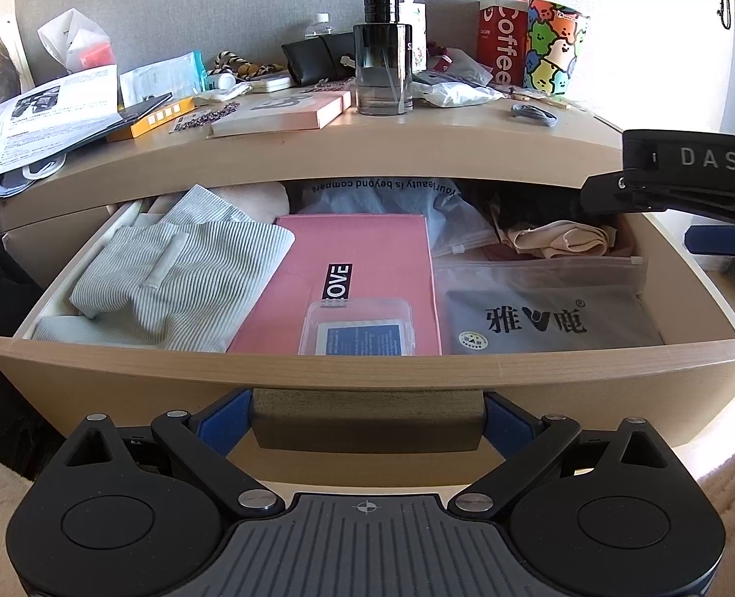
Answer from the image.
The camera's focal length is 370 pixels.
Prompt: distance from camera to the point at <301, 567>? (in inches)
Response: 1.7 inches from the camera.

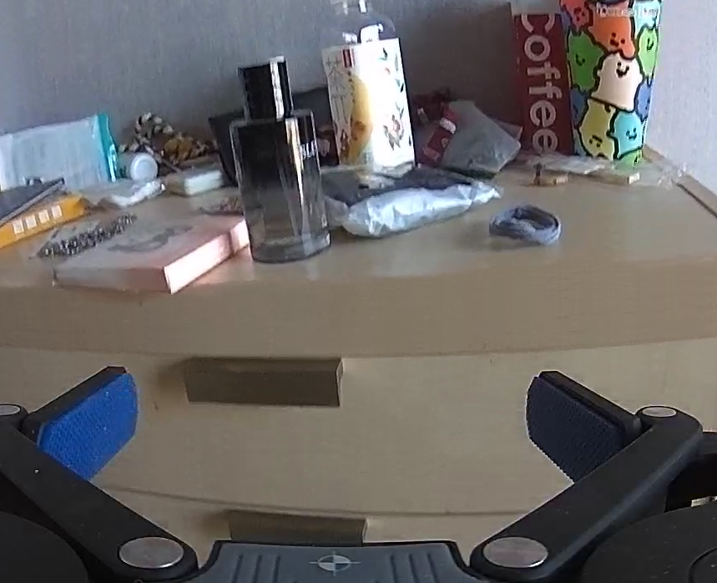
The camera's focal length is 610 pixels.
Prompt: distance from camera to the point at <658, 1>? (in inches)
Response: 16.2 inches from the camera.

